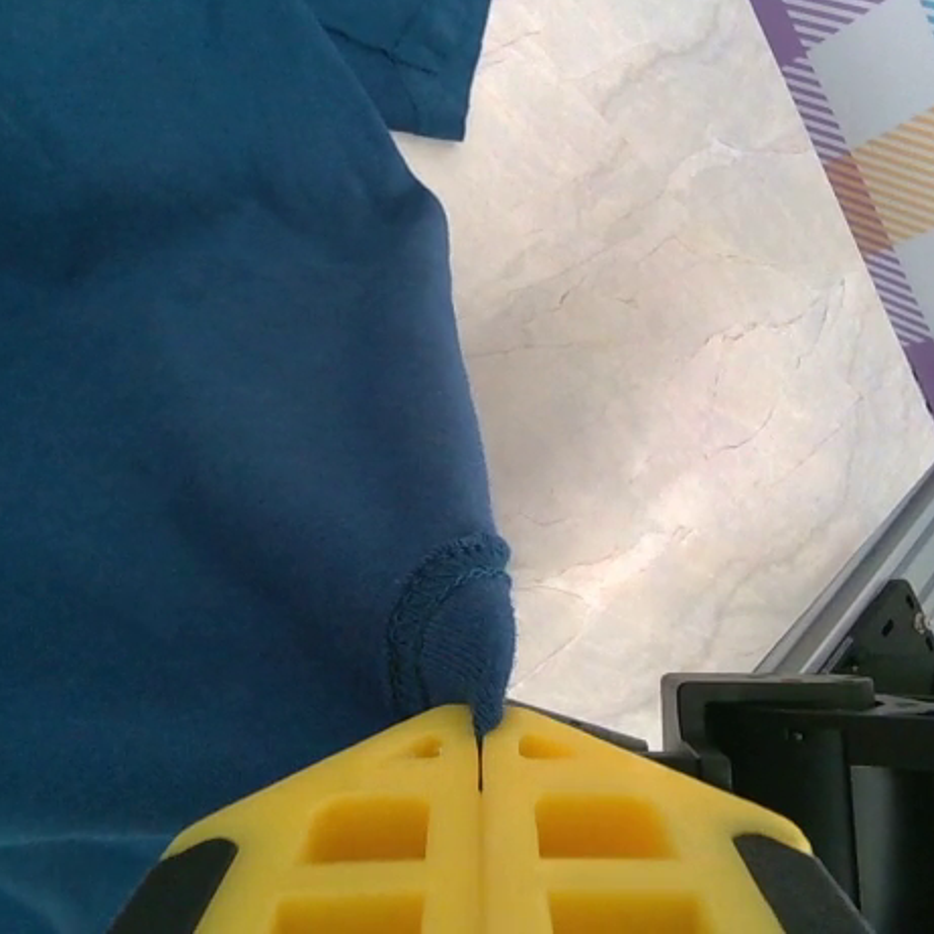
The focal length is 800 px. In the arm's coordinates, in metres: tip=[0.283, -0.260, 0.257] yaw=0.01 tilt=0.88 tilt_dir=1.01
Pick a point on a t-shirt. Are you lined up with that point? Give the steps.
T-shirt: pixel (144, 367)
Where the gripper would land if lowered vertically: (117, 688)
Error right in the picture ≈ -0.009 m (measured in the arm's xy plane; from this camera angle, the point appears right of the landing spot)
Error up in the picture ≈ 0.107 m
Picture right, in the arm's axes = (cos(yaw), sin(yaw)) = (cos(0.01), sin(0.01)) = (1.000, 0.010)
Picture up, in the arm's axes = (-sin(yaw), cos(yaw)) = (-0.010, 1.000)
Move = error right * picture right + error up * picture up = -0.009 * (1.000, 0.010) + 0.107 * (-0.010, 1.000) = (-0.010, 0.107) m
New position = tip + move = (0.283, -0.260) + (-0.010, 0.107) = (0.273, -0.153) m
Distance to move = sqrt((-0.010)^2 + 0.107^2) = 0.107 m
Lined up (within 0.02 m)? 0.107 >= 0.02, so no
